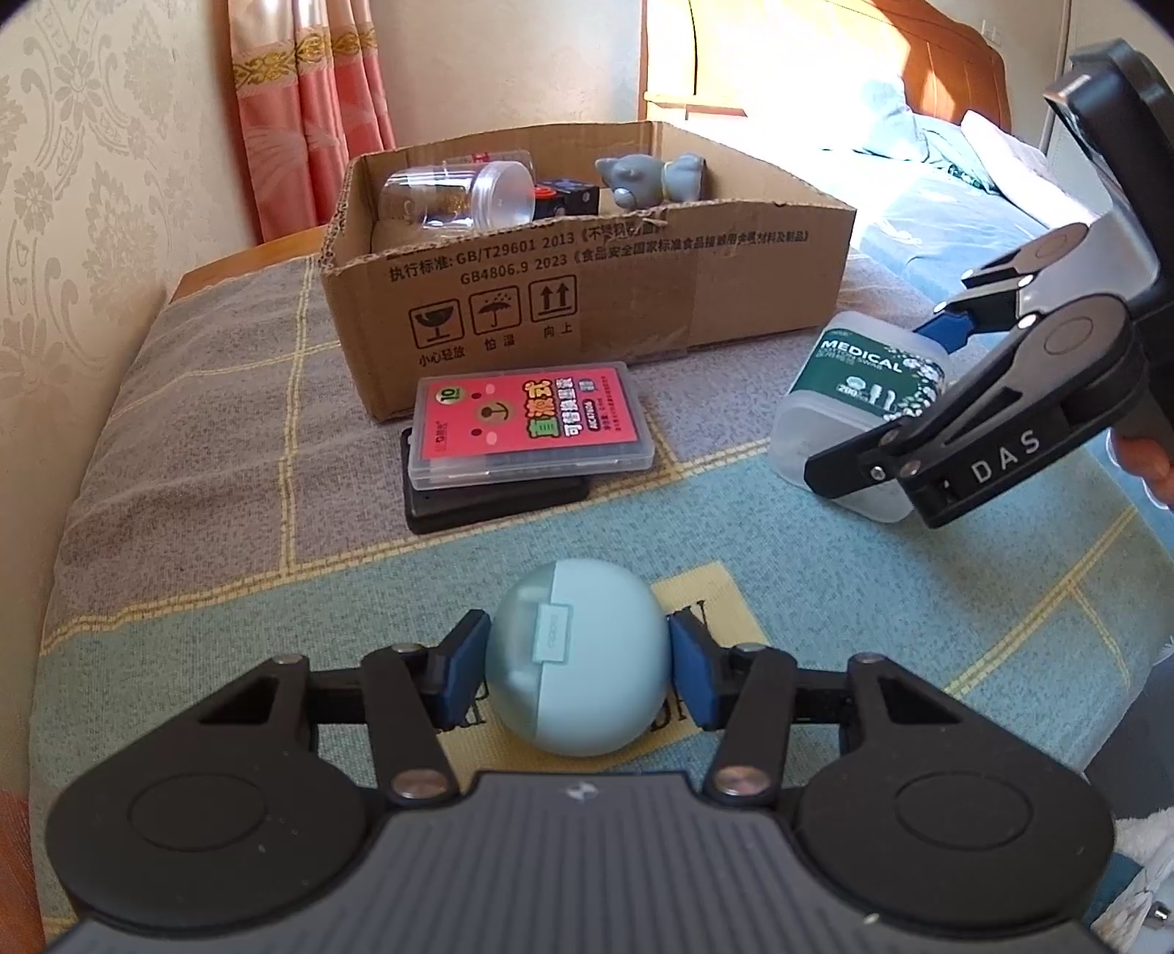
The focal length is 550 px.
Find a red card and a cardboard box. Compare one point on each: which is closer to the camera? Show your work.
Red card: at (556, 409), depth ≈ 20.7 cm
Cardboard box: at (752, 260), depth ≈ 23.0 cm
Compare the depths: 20.7 < 23.0
Closer: red card
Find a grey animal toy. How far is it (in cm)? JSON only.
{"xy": [642, 180], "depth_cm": 33.1}
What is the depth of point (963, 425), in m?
0.12
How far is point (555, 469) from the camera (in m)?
0.19
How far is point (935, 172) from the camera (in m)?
1.12
